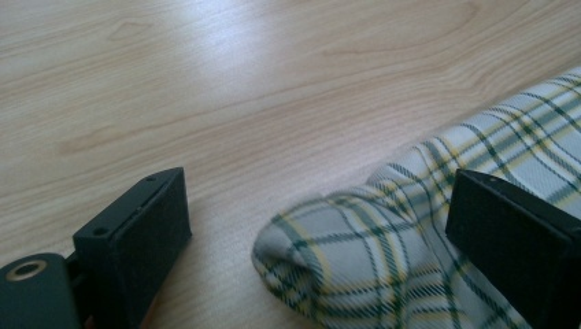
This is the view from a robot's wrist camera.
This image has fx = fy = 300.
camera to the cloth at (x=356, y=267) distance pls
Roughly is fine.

71 mm

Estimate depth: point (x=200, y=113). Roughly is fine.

124 mm

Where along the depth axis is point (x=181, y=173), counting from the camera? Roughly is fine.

87 mm

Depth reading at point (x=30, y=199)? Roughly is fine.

103 mm

